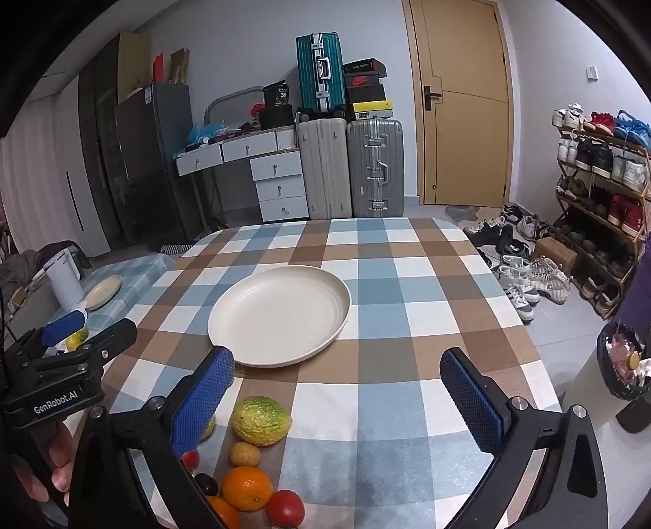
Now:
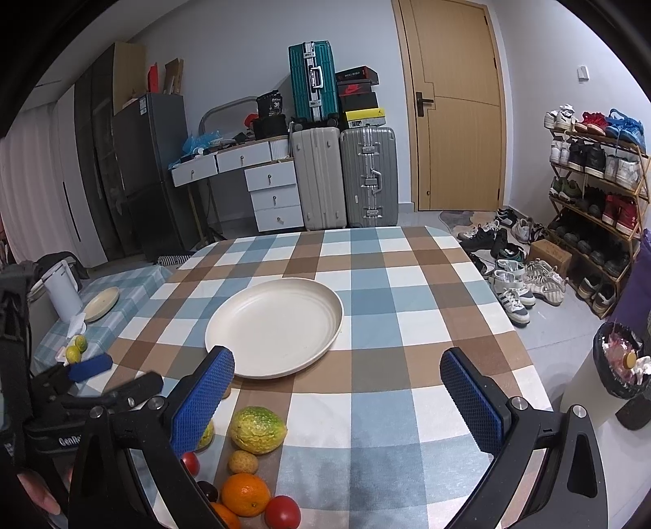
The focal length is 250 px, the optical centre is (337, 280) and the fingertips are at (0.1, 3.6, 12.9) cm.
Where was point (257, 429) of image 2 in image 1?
[261, 420]
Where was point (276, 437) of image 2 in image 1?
[280, 429]
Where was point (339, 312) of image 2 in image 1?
[346, 301]
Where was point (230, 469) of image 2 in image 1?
[232, 461]
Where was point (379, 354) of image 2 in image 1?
[386, 344]
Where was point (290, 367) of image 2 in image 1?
[295, 356]
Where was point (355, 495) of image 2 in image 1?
[361, 490]
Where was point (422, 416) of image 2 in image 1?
[431, 409]
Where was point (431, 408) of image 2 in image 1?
[439, 401]
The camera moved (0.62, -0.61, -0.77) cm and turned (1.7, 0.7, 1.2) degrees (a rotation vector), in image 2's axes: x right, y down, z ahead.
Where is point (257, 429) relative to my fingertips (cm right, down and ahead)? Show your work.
Match in image 1: (261, 420)
Lens distortion: too large to triangulate
Depth by eye ≈ 19.7 cm
Right of the camera ≈ -7.6 cm
Down from the camera ≈ 14.0 cm
Offset = (right, down, depth) - fingertips = (-7.6, 14.0, 19.7) - (0.1, 3.6, 12.9) = (-7.7, 10.4, 6.8) cm
Between the fingers? no
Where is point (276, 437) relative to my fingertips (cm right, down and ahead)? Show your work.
Match in image 1: (280, 429)
Lens distortion: too large to triangulate
Depth by eye ≈ 20.0 cm
Right of the camera ≈ -5.8 cm
Down from the camera ≈ 15.0 cm
Offset = (right, down, depth) - fingertips = (-5.8, 15.0, 20.0) - (0.1, 3.6, 12.9) = (-5.9, 11.4, 7.1) cm
Between the fingers? no
